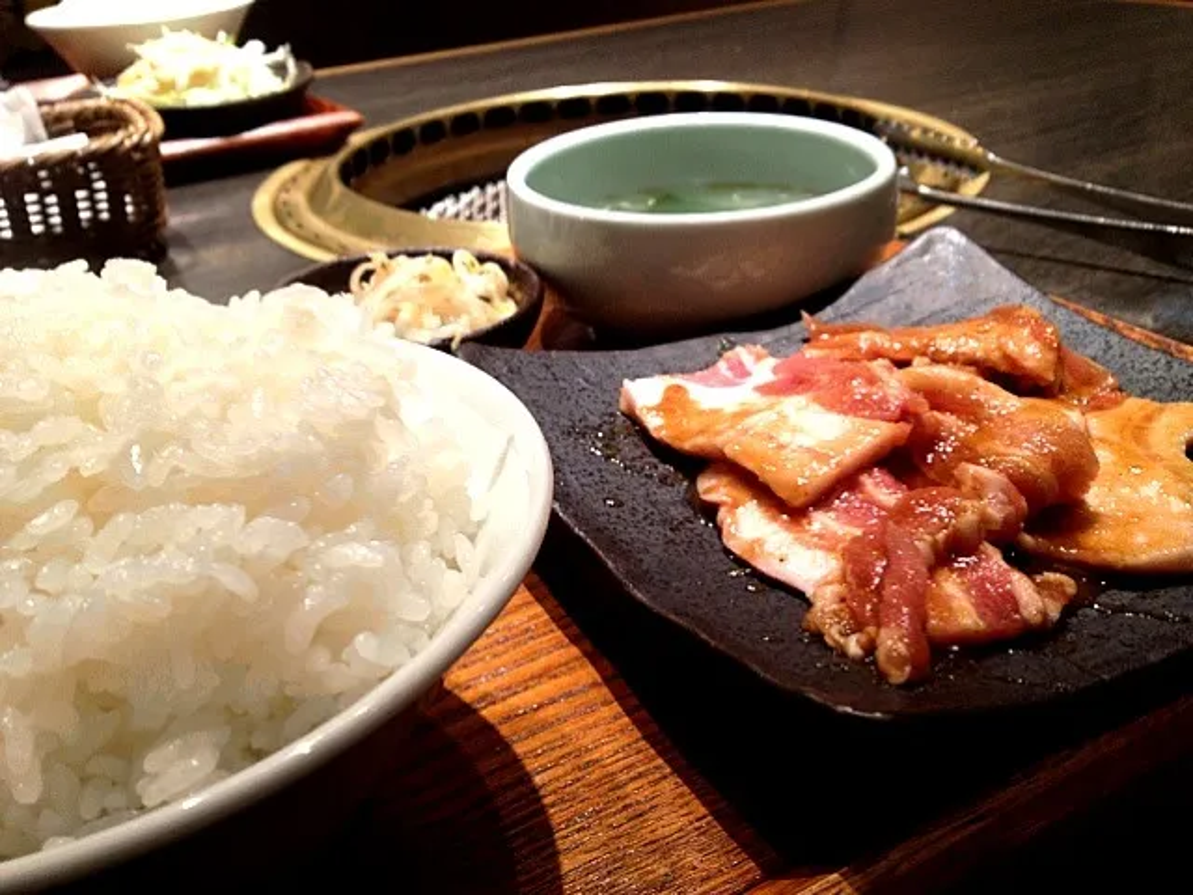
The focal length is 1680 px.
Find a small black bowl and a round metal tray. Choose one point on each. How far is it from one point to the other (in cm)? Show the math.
Small black bowl: pixel (485, 334), depth: about 51.4 cm
Round metal tray: pixel (494, 131), depth: about 77.7 cm
Offset across the image: about 11.2 cm
Depth offset = 77.7 - 51.4 = 26.3 cm
Distance = sqrt(offset across the image^2 + depth offset^2) = sqrt(11.2^2 + 26.3^2) = 28.6 cm
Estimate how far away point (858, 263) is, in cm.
55.3
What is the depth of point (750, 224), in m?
0.524
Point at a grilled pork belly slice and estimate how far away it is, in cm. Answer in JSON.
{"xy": [891, 560], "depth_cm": 41.0}
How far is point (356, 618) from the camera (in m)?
0.342
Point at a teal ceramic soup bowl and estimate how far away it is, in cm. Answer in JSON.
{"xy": [701, 213], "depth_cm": 57.3}
